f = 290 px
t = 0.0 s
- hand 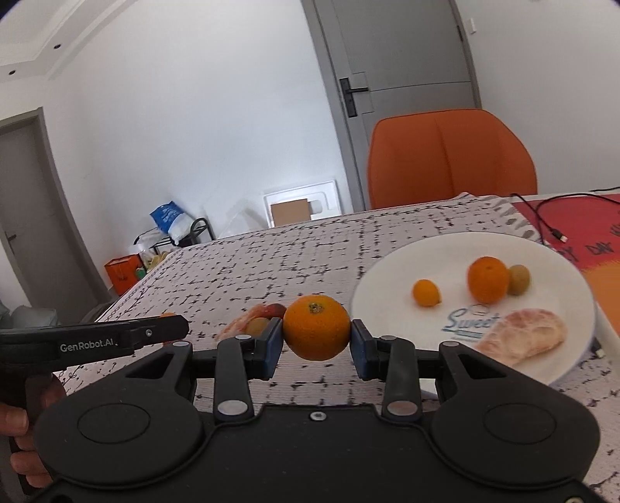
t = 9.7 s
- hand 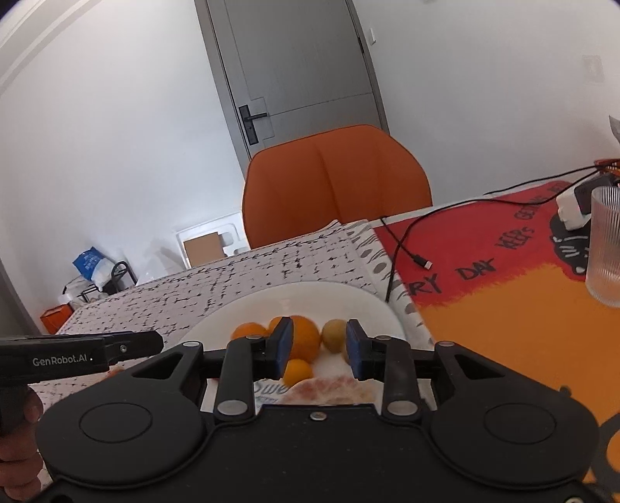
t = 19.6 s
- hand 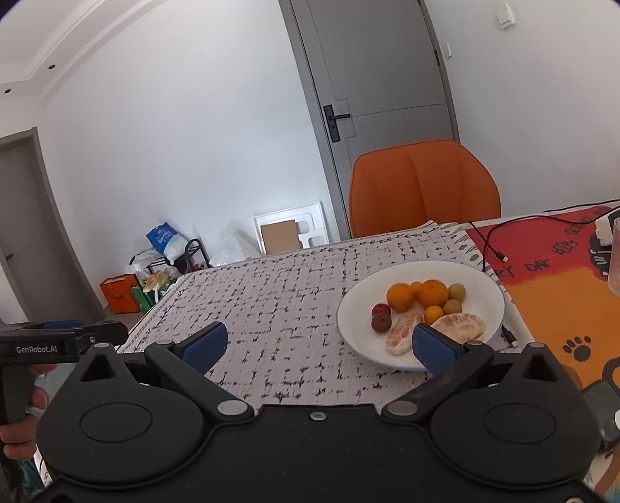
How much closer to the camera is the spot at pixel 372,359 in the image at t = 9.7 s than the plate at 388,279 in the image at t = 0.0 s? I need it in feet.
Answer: 0.6 feet
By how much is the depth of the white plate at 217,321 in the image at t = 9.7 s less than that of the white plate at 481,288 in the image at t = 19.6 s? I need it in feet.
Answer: 0.2 feet
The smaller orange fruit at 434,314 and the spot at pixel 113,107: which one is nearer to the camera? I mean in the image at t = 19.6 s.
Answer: the smaller orange fruit at 434,314
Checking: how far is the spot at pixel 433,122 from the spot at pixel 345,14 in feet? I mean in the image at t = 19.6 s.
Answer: 2.9 feet
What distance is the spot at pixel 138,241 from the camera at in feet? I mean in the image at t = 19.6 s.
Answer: 6.8 feet
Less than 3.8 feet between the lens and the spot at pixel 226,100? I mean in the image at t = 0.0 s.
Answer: no
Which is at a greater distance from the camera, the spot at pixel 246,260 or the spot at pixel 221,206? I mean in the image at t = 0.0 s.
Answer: the spot at pixel 221,206
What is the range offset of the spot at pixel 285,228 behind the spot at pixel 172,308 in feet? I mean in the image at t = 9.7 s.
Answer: 1.0 feet
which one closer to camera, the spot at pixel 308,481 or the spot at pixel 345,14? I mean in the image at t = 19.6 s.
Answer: the spot at pixel 308,481
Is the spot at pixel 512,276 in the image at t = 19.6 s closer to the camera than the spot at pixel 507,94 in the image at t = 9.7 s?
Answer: yes
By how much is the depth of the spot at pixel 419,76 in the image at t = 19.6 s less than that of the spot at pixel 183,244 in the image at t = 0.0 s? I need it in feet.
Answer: 1.5 feet
